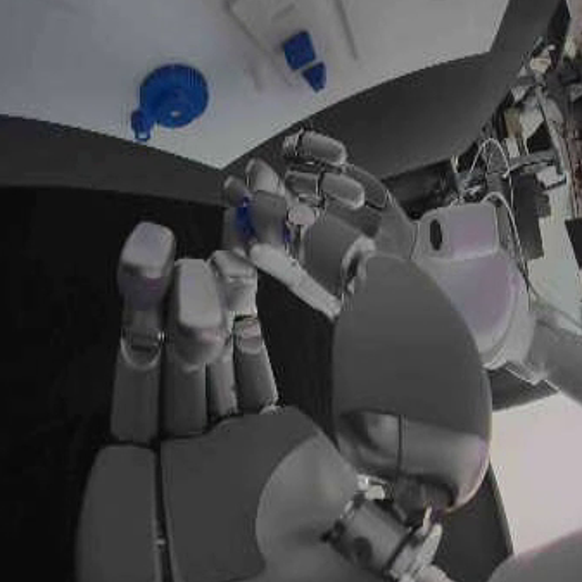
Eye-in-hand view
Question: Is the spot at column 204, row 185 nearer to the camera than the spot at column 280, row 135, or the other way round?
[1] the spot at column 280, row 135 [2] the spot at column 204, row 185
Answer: 1

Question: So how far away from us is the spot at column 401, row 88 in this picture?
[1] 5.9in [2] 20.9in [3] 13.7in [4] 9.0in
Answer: 4

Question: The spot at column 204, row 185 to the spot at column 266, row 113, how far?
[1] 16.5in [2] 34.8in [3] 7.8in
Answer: 3

